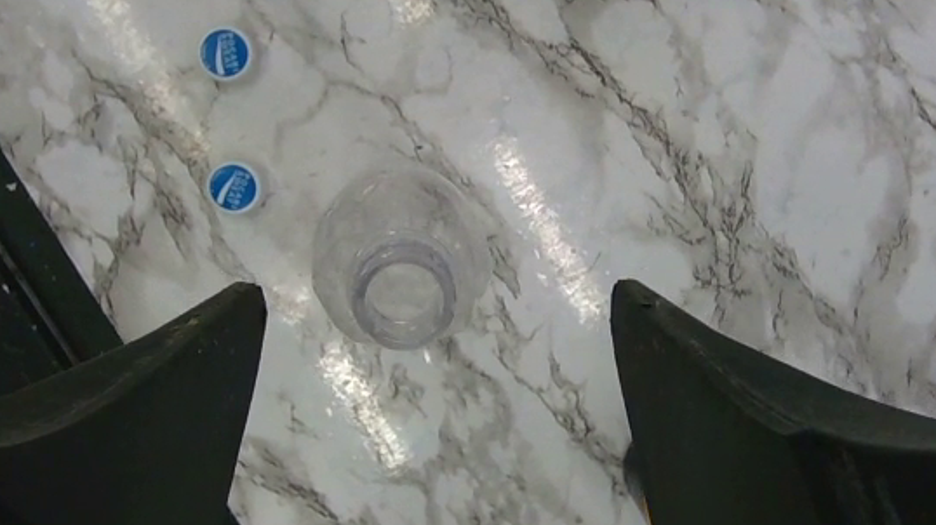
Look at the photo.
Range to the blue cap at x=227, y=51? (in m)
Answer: 0.355 m
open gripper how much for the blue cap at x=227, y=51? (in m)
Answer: 0.026 m
